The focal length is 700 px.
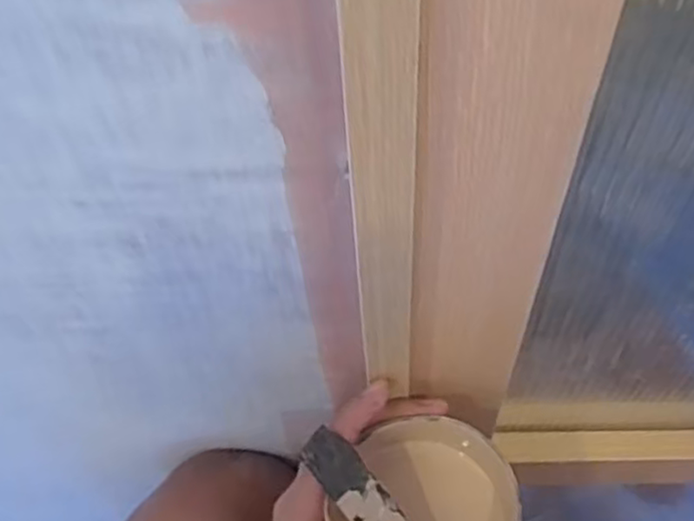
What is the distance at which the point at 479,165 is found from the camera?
0.733 feet

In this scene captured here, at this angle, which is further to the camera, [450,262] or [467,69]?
[450,262]

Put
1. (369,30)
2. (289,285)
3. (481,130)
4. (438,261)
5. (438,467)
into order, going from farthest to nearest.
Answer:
(438,467) → (289,285) → (438,261) → (481,130) → (369,30)

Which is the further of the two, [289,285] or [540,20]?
[289,285]

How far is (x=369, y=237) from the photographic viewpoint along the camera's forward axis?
0.233 metres

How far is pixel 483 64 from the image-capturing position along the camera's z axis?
0.189m

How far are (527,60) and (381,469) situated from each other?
23.1 centimetres

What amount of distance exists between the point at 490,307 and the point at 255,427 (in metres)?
0.193

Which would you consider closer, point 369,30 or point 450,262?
point 369,30

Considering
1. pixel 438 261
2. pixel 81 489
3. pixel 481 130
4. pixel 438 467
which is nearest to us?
pixel 481 130

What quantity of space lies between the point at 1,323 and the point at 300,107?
7.78 inches

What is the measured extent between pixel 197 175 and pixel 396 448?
0.600ft

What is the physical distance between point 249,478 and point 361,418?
5.86 inches

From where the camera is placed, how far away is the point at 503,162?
0.728 feet

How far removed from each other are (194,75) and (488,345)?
188 mm

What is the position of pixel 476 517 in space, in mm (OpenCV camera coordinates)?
(64, 123, 338)

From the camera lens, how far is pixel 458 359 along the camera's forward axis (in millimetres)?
340

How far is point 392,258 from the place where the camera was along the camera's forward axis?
246 mm

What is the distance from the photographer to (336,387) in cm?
38.5

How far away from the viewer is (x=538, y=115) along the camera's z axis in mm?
203

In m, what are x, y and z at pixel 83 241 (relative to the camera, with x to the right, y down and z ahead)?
(-0.099, -0.008, 0.277)

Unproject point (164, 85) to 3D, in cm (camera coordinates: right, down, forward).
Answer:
(-5.3, -5.3, 21.3)

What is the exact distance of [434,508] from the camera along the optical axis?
0.342 meters
